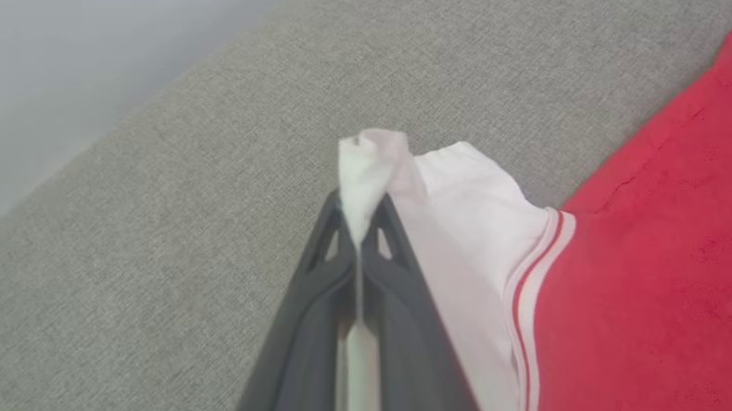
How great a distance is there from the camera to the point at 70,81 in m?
0.397

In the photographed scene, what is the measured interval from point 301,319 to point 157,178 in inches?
8.70

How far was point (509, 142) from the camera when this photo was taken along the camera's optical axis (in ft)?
0.785

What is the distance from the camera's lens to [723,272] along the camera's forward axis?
0.676 ft

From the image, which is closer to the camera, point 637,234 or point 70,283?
point 637,234

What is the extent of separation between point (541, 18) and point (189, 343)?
26.8 centimetres

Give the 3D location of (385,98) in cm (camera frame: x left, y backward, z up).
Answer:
(-1.2, -26.0, 6.2)

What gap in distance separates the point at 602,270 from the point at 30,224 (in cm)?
31.2

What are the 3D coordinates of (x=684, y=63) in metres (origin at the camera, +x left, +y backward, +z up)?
(-0.183, -0.247, 0.081)

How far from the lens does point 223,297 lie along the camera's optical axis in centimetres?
22.6

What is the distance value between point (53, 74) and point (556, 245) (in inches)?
16.40

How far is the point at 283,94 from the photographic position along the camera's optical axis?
0.274m

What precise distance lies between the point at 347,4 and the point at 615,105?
181mm

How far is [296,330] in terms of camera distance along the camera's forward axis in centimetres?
7.2

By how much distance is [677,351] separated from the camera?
19.6 cm

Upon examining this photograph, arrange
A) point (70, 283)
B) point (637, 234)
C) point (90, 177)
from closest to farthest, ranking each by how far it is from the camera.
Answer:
point (637, 234), point (70, 283), point (90, 177)

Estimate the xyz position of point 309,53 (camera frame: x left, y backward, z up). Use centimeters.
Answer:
(3.6, -28.6, 9.8)

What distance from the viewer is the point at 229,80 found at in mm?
288

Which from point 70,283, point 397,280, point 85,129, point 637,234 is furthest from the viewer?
point 85,129

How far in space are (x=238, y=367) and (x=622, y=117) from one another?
0.762 feet

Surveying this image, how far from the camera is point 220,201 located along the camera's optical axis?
248mm

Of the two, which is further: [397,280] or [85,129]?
[85,129]

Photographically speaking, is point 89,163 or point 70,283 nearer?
point 70,283
